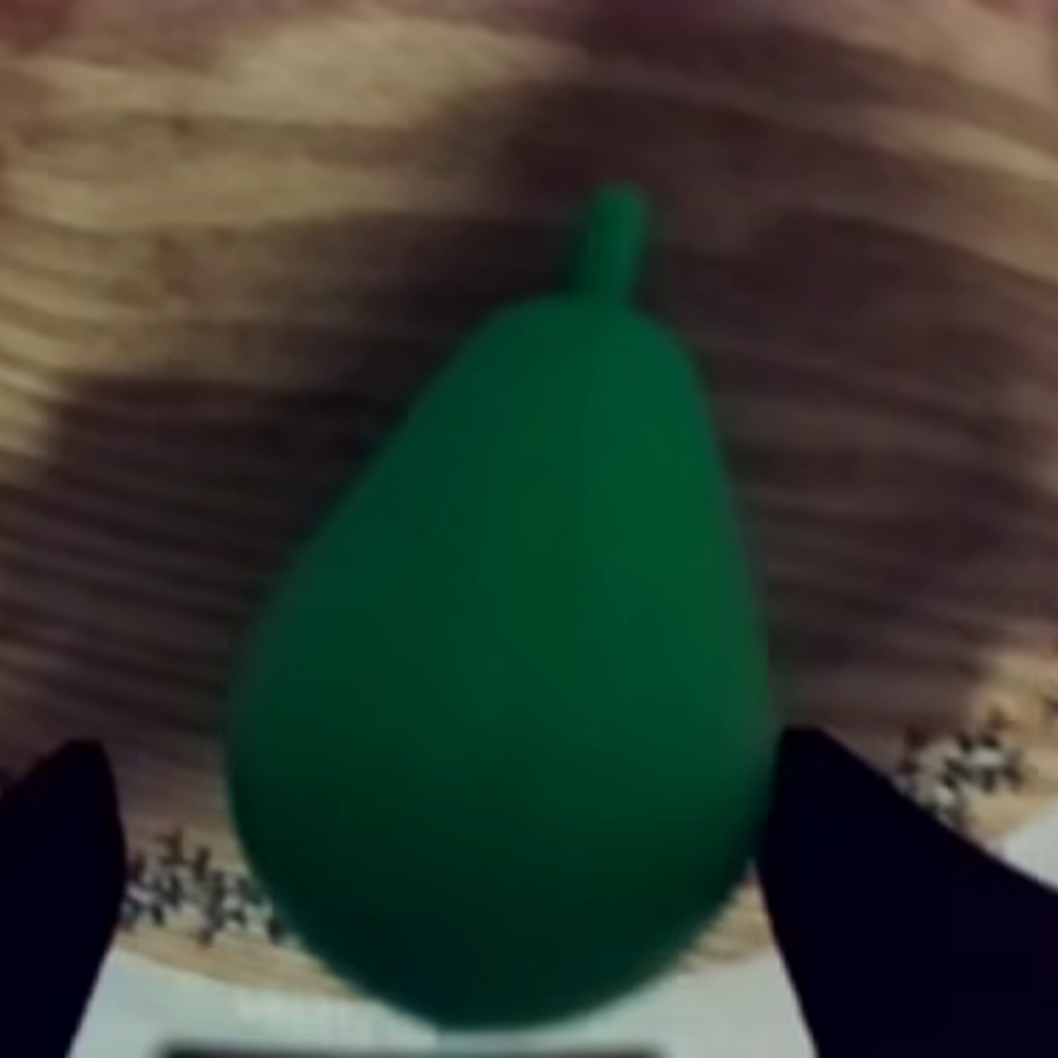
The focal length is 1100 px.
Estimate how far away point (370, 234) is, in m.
0.128
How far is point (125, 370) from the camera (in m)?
0.134
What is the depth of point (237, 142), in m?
0.123
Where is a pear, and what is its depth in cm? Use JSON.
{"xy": [507, 704], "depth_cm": 9.7}
